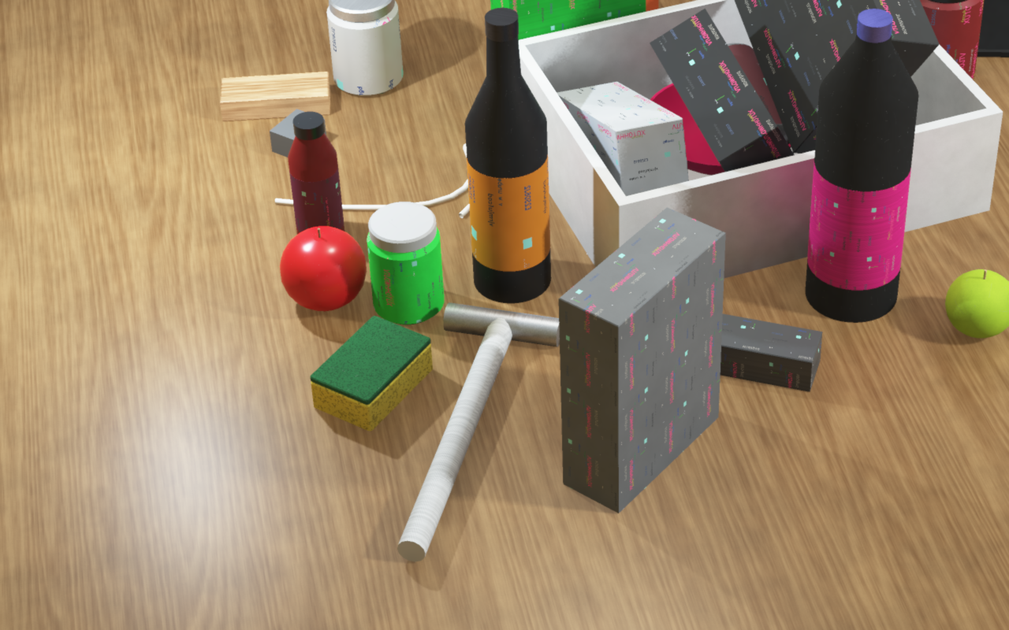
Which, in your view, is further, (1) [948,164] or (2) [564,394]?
(1) [948,164]

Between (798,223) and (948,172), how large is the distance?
161 millimetres

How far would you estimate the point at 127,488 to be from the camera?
1.925m

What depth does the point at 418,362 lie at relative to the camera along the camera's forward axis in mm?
2002

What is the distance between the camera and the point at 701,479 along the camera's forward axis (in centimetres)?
190.9

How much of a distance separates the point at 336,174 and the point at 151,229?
0.700ft

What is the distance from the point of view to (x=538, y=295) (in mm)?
2109

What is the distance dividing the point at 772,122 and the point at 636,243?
0.286 m

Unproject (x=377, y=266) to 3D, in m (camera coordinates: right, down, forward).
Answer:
(-0.119, -0.045, 2.042)

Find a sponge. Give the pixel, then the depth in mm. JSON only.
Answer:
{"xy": [371, 372], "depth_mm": 1973}

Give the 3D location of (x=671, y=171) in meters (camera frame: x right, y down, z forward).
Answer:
(0.159, -0.138, 2.083)

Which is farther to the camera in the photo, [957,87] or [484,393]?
[957,87]

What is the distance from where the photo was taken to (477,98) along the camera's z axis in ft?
6.535

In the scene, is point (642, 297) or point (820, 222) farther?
point (820, 222)

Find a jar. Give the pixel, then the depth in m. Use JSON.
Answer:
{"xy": [405, 263], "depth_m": 2.027}

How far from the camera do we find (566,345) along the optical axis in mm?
1800

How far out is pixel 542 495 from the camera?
6.234ft

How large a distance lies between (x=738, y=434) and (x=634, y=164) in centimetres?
29.0

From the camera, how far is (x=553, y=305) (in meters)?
2.097
